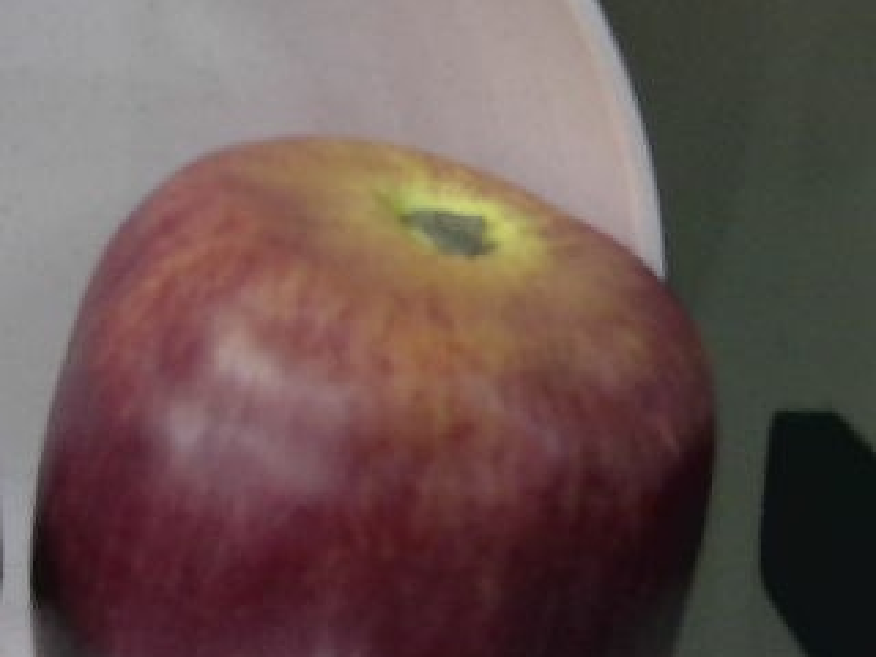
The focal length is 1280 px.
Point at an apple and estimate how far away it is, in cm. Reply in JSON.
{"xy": [376, 472], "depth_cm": 10.6}
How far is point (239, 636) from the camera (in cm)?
10.8
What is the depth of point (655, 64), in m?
0.149
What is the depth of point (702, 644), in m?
0.185
